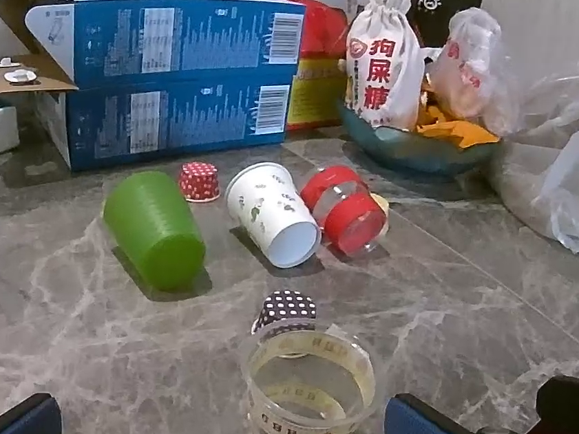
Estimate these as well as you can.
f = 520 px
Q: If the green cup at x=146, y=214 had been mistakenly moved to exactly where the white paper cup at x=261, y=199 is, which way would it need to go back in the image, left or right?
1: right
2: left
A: 2
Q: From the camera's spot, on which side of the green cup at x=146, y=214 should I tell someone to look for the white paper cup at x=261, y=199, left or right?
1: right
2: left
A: 1
